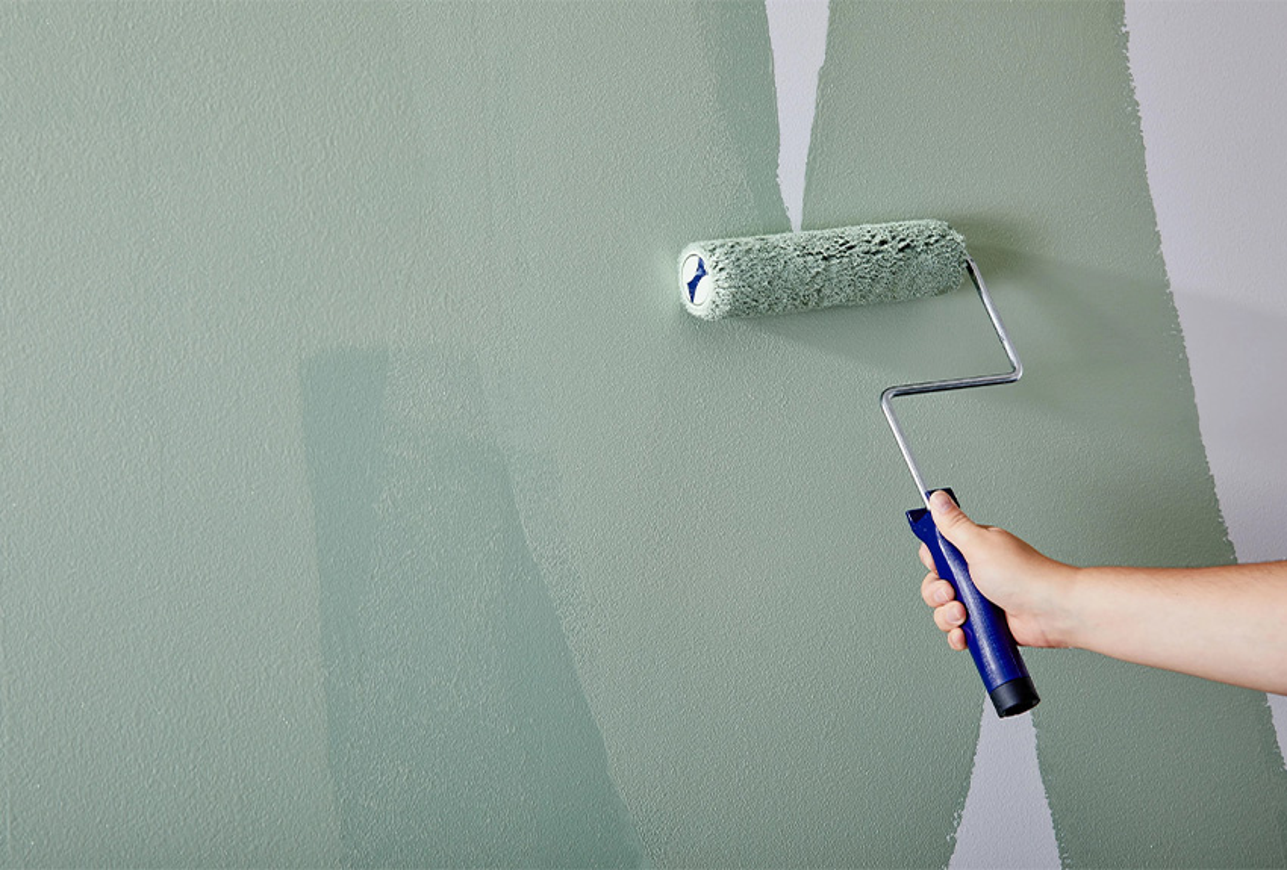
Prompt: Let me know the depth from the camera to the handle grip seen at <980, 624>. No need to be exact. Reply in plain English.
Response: 1.12 meters or so.

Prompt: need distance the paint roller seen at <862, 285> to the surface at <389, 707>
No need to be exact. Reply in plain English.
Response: ~0.47 meters

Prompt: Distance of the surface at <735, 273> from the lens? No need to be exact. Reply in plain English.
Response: Looks like 1.15 meters.

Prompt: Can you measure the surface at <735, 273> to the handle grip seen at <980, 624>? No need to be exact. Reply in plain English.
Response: About 0.30 meters apart.

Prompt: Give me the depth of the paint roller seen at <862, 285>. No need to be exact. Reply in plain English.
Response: Its depth is about 1.18 meters.

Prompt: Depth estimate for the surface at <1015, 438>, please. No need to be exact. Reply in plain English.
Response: It's 1.30 meters away.

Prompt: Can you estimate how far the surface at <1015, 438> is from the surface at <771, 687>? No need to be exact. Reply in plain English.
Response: Close to 0.29 meters.

